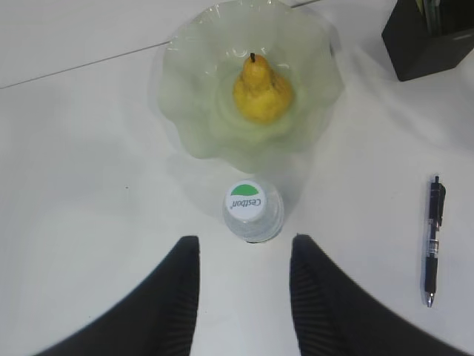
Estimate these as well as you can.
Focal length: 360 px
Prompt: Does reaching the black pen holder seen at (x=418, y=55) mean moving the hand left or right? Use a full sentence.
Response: The black pen holder is positioned to the gripper's right.

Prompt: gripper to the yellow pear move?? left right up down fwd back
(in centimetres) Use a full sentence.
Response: Measured from the fingertips in the gripper frame, the yellow pear lies 2.4 cm right, 0.2 cm up and 31.6 cm forward.

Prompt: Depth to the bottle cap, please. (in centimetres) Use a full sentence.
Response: The estimated depth of the bottle cap from the camera is 27.8 cm.

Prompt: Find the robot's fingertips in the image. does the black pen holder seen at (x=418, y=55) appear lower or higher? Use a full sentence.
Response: In the image, the black pen holder seen at (x=418, y=55) appears higher than the robot's fingertips.

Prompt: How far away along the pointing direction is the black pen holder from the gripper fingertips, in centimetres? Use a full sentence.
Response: Counting only the direction the gripper points, the black pen holder is ahead of the jaw tips by 32.4 cm.

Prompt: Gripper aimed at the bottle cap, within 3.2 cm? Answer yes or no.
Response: no

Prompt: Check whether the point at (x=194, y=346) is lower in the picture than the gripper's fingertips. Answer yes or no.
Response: Yes.

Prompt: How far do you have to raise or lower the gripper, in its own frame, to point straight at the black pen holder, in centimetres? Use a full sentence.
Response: In the wrist view, the vertical jog that puts the tool tip in line with the black pen holder is 4.1 cm up.

